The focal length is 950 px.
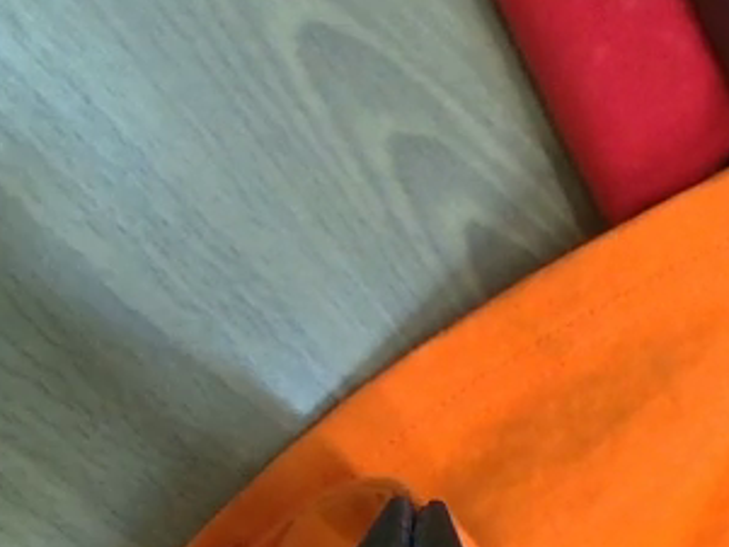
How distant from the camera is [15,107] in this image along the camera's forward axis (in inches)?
6.45

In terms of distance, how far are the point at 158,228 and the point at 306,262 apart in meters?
0.028

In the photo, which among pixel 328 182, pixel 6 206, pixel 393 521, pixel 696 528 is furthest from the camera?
pixel 696 528

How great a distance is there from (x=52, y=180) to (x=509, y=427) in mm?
99

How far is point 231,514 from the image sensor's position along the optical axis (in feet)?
0.584

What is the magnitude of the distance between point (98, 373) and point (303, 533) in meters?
0.047

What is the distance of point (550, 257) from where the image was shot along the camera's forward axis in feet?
0.670

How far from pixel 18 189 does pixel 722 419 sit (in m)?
0.155

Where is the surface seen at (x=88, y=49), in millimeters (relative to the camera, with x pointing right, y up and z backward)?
(-45, 36, -167)

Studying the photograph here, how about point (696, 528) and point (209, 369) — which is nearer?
point (209, 369)

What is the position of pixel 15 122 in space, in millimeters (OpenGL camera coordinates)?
(-56, 24, -164)

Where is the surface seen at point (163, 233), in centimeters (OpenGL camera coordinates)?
(-3.5, 0.6, -17.3)

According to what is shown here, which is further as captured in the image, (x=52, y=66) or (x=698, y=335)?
(x=698, y=335)

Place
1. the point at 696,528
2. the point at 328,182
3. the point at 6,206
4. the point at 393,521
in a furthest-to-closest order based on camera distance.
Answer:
the point at 696,528, the point at 328,182, the point at 6,206, the point at 393,521

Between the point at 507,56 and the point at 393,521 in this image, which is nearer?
the point at 393,521

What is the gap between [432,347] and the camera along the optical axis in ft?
0.620

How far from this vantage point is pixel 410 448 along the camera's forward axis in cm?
18.9

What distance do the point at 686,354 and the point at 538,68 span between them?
0.068m

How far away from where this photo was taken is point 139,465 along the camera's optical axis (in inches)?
6.85

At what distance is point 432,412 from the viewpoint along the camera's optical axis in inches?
7.48

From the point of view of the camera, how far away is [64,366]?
0.168m

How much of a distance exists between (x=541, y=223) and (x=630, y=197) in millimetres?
20

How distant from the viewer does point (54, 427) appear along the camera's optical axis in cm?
16.8
